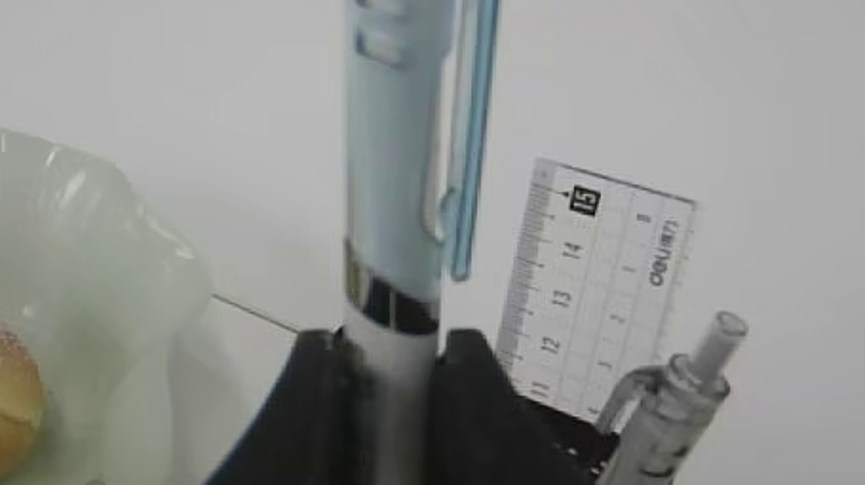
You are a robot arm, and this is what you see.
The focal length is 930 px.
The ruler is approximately 0.03 m in width.
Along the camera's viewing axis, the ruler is 0.17 m out.
